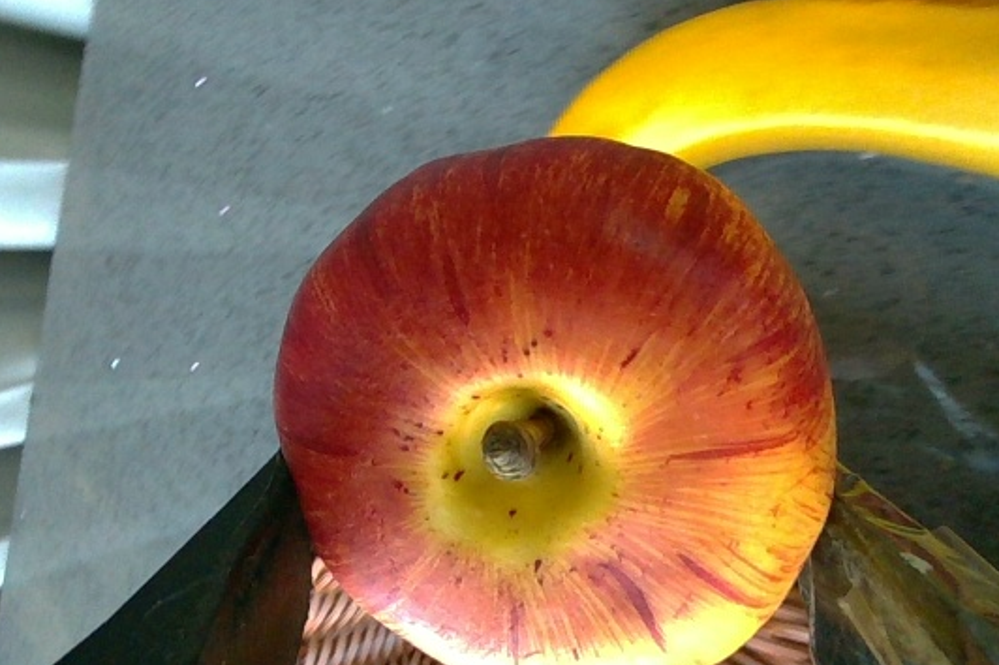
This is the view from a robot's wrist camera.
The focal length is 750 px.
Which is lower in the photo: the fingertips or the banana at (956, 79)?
The fingertips are lower in the photo.

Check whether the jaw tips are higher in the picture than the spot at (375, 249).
No.

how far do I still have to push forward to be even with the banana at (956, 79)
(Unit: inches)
Around 3.4 inches forward.

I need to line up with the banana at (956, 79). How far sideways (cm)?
From here, 9.5 centimeters to the right.

